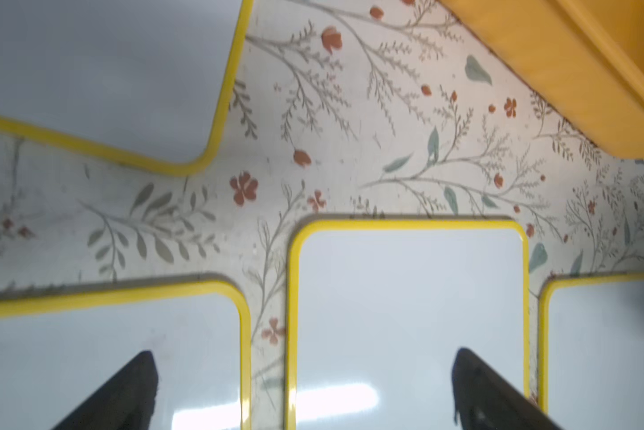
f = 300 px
- How far do the fingertips need to slide left or right to match up with the empty yellow-orange storage box at (568,44)? (Unit: inches) Leave out the unit. Positive means right.
= +7.0
- Where is the empty yellow-orange storage box at (568,44) vertically relative to where my hand is pointing, in the wrist camera image? (Unit: inches) Leave out the unit. Use signs: + is up.
= +3.2
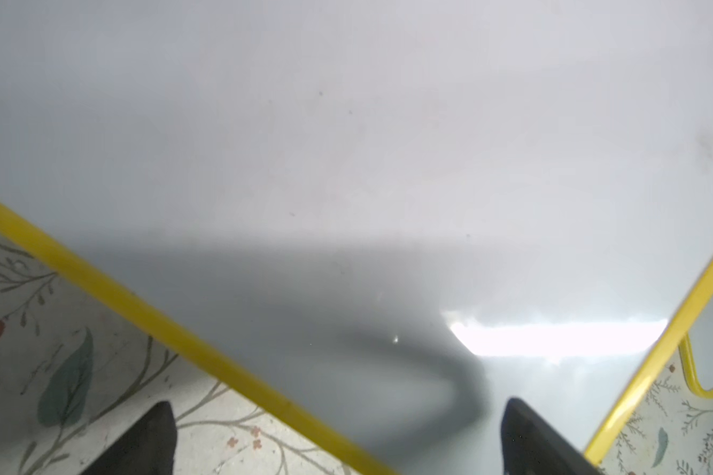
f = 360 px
- Where is the whiteboard at (322,116) vertically relative to where my hand is pointing, in the wrist camera image? (Unit: inches) Leave out the unit. Positive means up.
= +2.6
